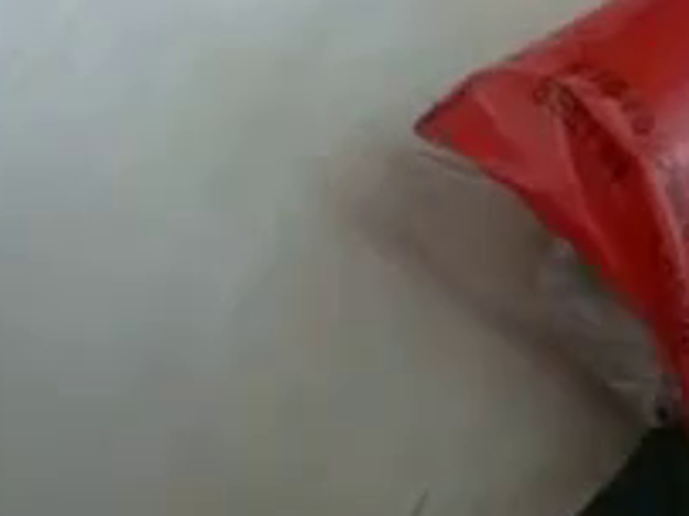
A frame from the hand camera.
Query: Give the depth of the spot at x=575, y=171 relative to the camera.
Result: 9.2 cm
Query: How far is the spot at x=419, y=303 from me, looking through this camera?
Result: 9.3 cm
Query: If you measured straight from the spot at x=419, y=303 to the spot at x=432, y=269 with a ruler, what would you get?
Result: 0.3 cm
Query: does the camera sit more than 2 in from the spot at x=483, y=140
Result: yes
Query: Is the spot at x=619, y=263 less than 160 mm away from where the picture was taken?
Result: yes
